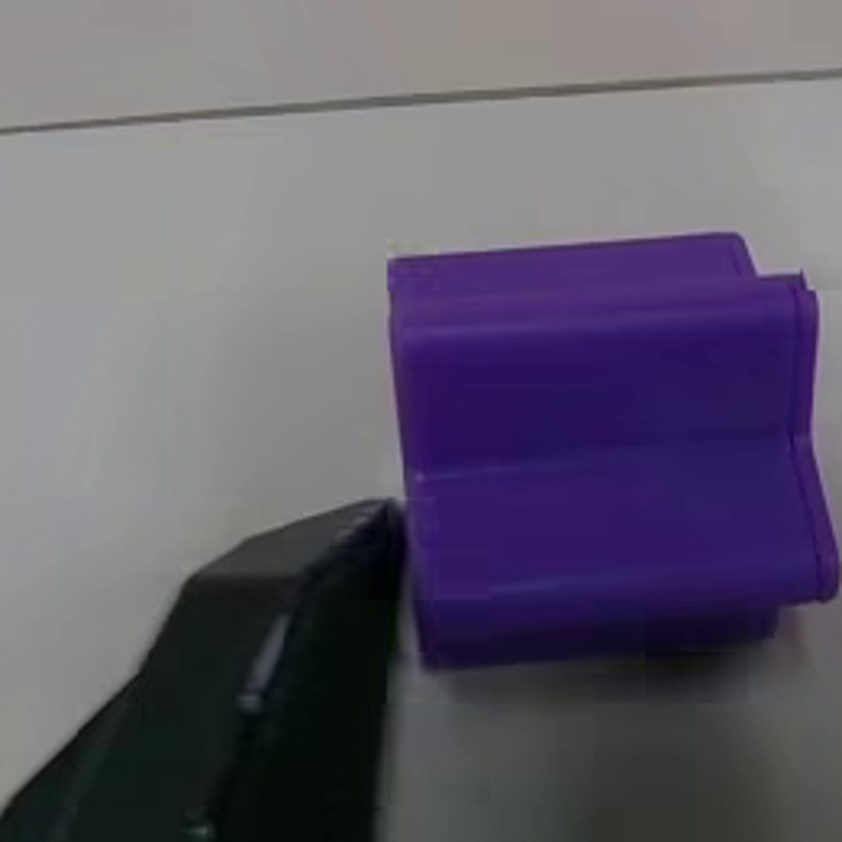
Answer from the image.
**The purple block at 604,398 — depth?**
9.5 cm

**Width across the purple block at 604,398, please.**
3.1 cm

